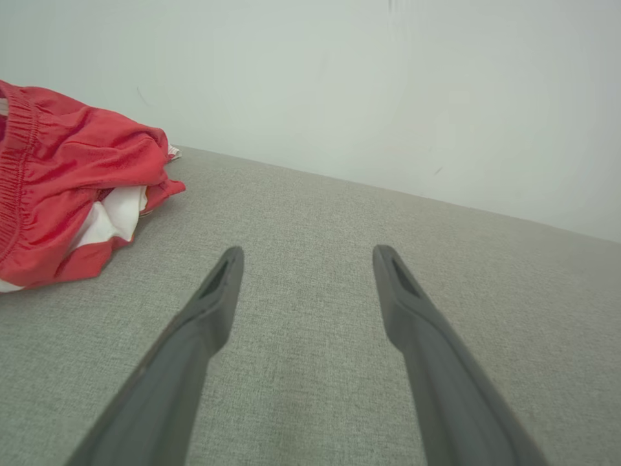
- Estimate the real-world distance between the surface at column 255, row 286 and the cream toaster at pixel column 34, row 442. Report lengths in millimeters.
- Not found.
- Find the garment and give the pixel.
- column 20, row 188
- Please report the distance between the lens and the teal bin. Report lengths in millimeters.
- Can't see any teal bin.
